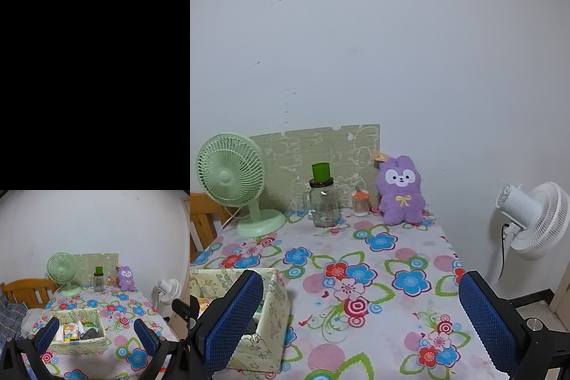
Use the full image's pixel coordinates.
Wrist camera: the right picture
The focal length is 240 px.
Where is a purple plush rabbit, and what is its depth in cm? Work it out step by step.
Position in the image: (401, 191)
Opposite edges: (380, 194), (421, 188)
Apparent size = √((421 − 380)² + (194 − 188)²) = 41 px
Real size ≈ 12.7 cm
Depth = focal length × real size / apparent size = 240 × 12.7 / 41 = 74.3 cm
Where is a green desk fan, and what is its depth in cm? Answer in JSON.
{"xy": [233, 180], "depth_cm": 57.1}
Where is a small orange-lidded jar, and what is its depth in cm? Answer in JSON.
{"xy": [361, 203], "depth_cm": 75.5}
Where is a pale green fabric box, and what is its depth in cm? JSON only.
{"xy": [272, 316], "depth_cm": 30.3}
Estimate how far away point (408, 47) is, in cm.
64.0
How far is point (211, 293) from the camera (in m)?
0.380
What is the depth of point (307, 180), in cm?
81.4
